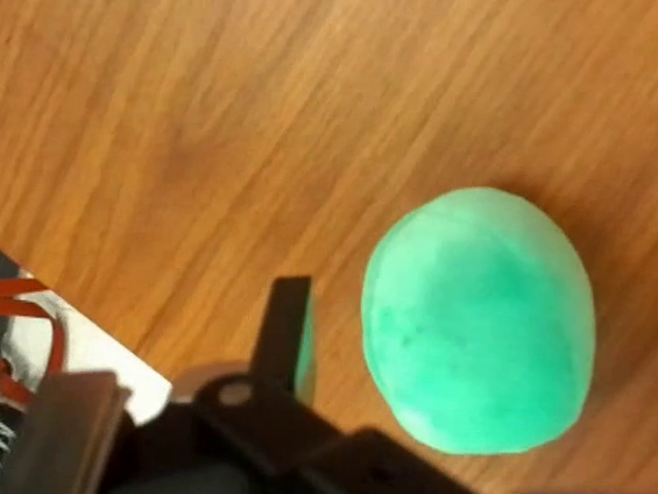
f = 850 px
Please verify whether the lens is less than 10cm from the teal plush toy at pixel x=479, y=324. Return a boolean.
false
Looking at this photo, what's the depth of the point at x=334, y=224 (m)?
0.271m from the camera.
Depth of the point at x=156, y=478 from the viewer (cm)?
Around 11.2cm.
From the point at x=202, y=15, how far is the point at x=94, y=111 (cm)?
They're about 5.2cm apart.
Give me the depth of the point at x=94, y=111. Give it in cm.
Maybe 28.9cm.
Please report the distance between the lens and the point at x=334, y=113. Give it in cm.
25.9cm from the camera.
